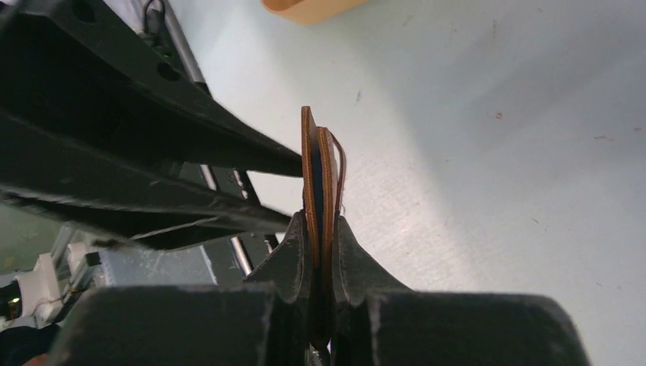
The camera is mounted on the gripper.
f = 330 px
From this vantage point, how far off is the spot at pixel (446, 181) (mm)? Digits only.
248
From where the camera sits, does the spot at pixel (583, 71) lie nearer than the card holder near (320, 175)? Yes or no?
no
Check: the spot at pixel (39, 117) nearer than 50 mm to camera? Yes or no?
no
The spot at pixel (324, 19) — depth (mm)? Digits only.
306
depth of the spot at pixel (436, 276)
(in mm) Digits only.
258
Distance from camera to the spot at pixel (394, 252): does it exceed 600 mm? Yes or no?
no
Depth reading at the spot at pixel (52, 114) (mm)? Digits only.
118
